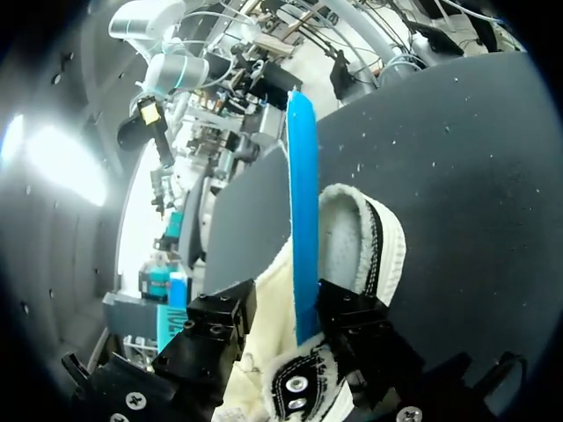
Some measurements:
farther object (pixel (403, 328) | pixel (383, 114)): pixel (383, 114)
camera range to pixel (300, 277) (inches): 3.3
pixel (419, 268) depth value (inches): 4.0
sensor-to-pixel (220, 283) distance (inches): 14.7
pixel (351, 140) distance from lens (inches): 7.0
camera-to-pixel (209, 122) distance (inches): 70.5
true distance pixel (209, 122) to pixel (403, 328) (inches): 89.0
